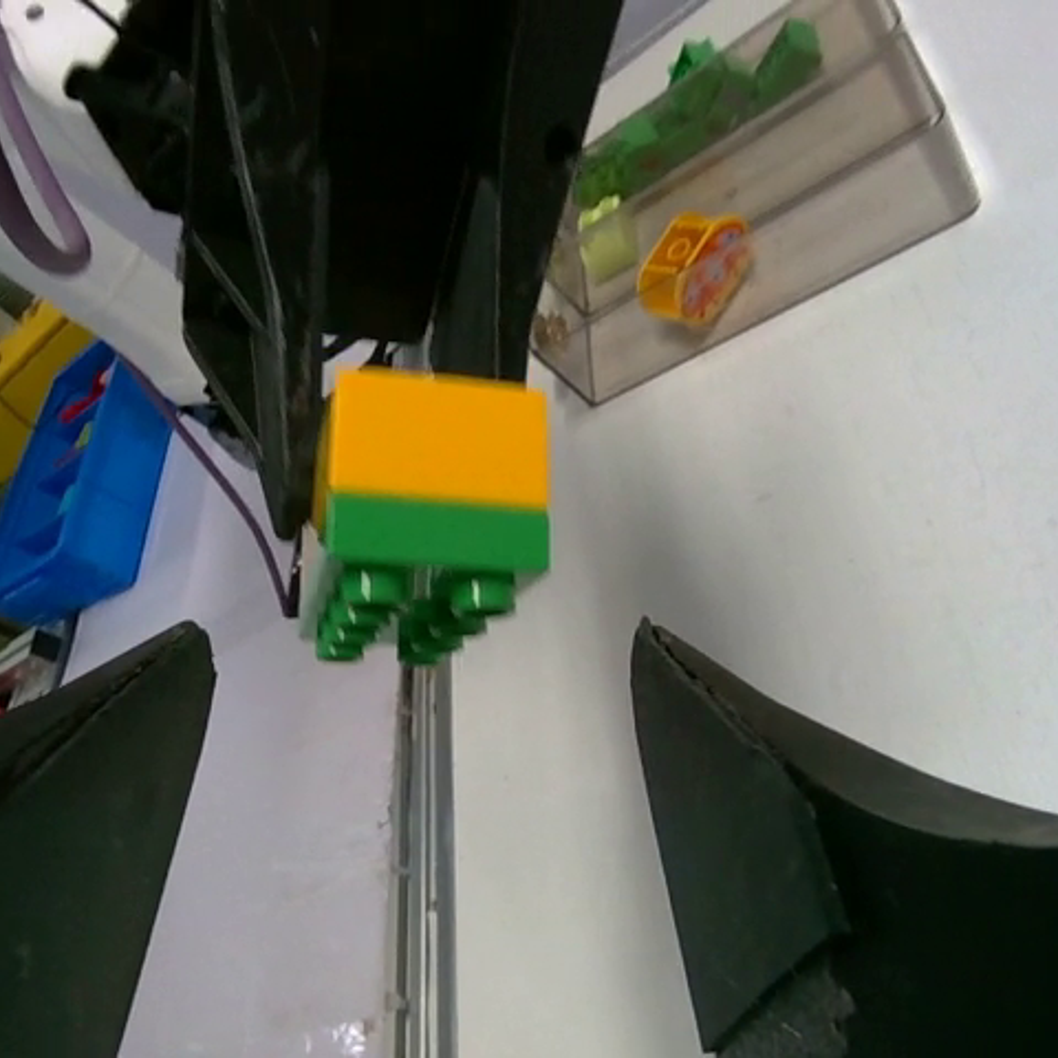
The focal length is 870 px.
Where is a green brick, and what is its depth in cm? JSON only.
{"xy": [373, 530], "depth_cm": 11.9}
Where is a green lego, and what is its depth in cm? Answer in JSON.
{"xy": [790, 65], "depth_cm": 50.6}
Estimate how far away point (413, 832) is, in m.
0.47
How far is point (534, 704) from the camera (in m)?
0.46
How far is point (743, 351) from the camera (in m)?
0.47
